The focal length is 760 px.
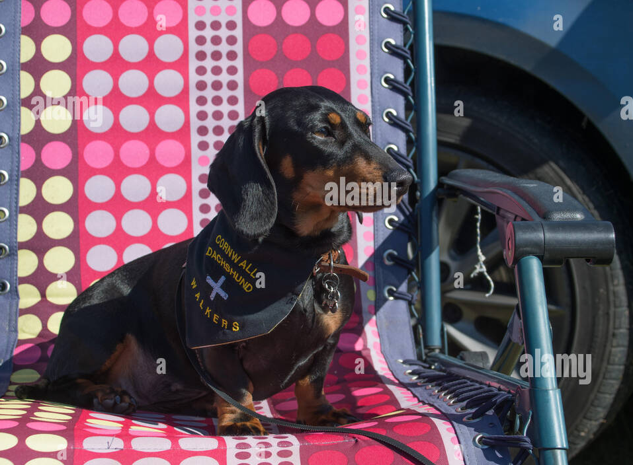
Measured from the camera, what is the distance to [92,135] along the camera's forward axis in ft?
7.56

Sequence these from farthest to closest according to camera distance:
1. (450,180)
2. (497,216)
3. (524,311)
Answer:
(450,180) → (497,216) → (524,311)

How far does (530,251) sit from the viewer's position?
1379 mm

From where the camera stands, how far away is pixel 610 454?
265 centimetres

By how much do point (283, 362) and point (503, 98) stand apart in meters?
1.21

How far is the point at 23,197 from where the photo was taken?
226 cm

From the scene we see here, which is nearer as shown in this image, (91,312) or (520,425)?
(520,425)

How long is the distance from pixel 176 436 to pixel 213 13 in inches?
53.4

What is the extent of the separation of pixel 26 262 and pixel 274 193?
39.0 inches

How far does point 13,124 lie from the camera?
227 centimetres

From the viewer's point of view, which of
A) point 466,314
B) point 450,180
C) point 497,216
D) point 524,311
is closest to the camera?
point 524,311

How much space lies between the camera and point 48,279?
88.4 inches

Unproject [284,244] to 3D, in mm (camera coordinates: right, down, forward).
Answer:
(-71, 27, 1704)

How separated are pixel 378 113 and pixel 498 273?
0.70 m

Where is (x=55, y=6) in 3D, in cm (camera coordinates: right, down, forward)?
(-78, -68, 234)

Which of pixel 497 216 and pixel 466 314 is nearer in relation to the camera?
pixel 497 216

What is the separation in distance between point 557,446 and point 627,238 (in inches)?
47.4

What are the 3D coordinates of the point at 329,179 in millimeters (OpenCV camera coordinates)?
(28, -115, 1670)

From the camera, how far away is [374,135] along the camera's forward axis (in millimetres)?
2210

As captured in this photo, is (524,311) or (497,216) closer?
(524,311)

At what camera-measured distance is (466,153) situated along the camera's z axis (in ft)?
7.95

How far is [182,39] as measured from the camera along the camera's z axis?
2341 millimetres

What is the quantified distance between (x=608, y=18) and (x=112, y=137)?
4.97 ft
